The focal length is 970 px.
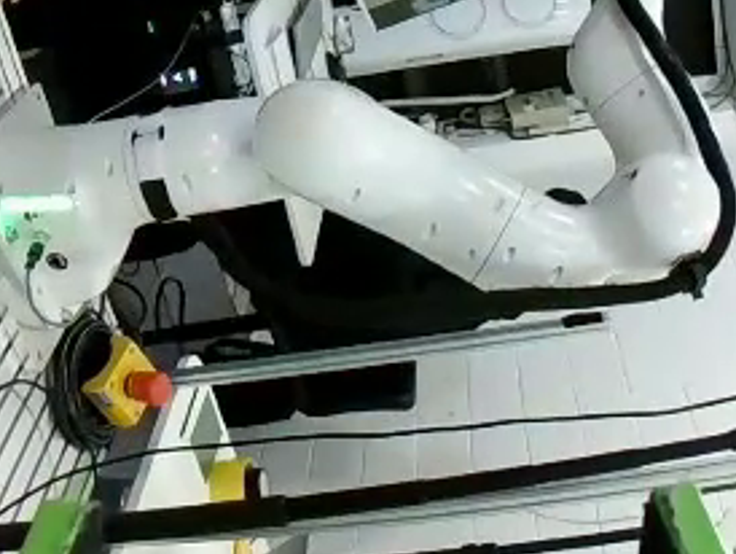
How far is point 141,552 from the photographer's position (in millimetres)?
1036

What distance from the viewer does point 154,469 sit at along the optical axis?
43.27 inches

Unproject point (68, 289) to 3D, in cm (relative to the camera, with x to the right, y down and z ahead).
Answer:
(-31.1, 1.4, 98.0)

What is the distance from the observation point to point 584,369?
3712 mm

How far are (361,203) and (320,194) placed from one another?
0.037 m

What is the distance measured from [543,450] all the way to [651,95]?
2592 mm

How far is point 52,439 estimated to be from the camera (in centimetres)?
97.9

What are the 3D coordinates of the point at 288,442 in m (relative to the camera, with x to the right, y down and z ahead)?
(-0.284, 0.593, 3.450)

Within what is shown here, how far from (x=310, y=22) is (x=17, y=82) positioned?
1615mm

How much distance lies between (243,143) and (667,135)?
40.2 centimetres

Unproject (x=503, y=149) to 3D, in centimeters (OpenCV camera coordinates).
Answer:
(73.9, -69.3, 523.6)

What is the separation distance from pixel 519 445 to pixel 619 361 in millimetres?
620

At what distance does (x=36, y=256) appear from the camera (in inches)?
36.87

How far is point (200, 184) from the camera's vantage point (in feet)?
3.070

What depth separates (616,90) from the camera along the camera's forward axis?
2.979 ft

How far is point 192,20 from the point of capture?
210.5 cm

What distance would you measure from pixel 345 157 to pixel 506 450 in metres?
2.654

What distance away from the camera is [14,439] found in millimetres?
911
